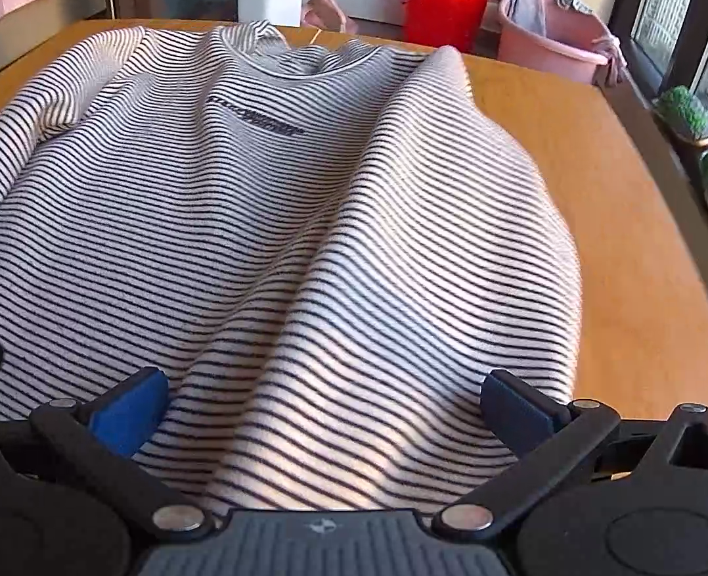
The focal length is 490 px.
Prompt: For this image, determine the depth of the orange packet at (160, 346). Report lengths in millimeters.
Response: I can't answer that: there isn't an orange packet in the photo.

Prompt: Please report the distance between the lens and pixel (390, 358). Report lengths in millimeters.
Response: around 127 millimetres

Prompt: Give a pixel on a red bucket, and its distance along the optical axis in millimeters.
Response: (442, 4), 1466 millimetres

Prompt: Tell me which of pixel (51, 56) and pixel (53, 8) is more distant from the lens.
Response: pixel (53, 8)

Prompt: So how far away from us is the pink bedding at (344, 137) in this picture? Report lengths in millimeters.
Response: I can't find the pink bedding in this picture.

